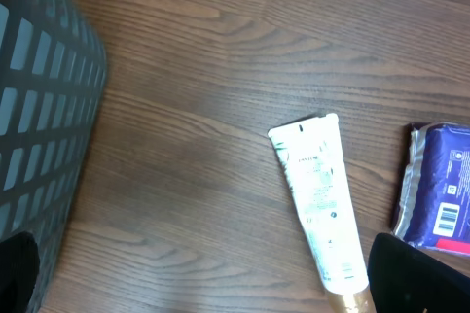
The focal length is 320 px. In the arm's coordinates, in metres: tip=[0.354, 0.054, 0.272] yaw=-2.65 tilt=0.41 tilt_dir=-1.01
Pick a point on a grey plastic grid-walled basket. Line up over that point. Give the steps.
Grey plastic grid-walled basket: at (5, 158)
Spot straight below the gripper: (204, 157)
Error right in the picture ≈ -0.111 m
Error up in the picture ≈ 0.017 m
Picture right, in the arm's axes = (cos(yaw), sin(yaw)) = (cos(-2.65), sin(-2.65)) = (-0.882, -0.472)
Picture up, in the arm's axes = (-sin(yaw), cos(yaw)) = (0.472, -0.882)
Move = error right × picture right + error up × picture up = -0.111 × (-0.882, -0.472) + 0.017 × (0.472, -0.882) = (0.106, 0.037) m
New position = tip + move = (0.354, 0.054) + (0.106, 0.037) = (0.460, 0.091) m
Distance to move = √(0.106² + 0.037²) = 0.112 m
Lined up before the move (within 0.02 m)? 0.112 ≥ 0.02, so no
